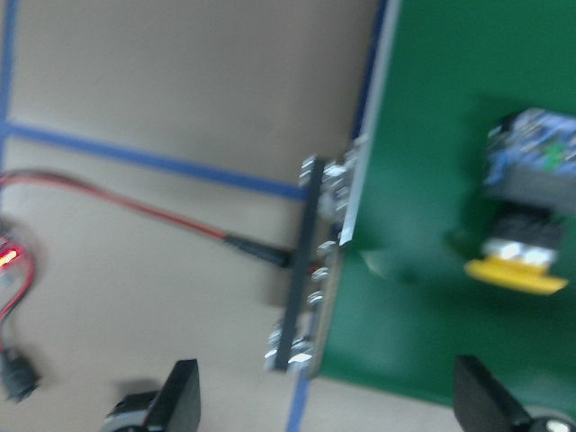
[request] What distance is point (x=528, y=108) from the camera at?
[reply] 19.6 cm.
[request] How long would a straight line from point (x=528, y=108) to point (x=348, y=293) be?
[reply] 12.4 cm.
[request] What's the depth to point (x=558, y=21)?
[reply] 19.0 cm.
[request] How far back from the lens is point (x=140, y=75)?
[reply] 27.7 cm.
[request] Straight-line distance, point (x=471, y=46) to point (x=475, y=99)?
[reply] 2.4 cm.
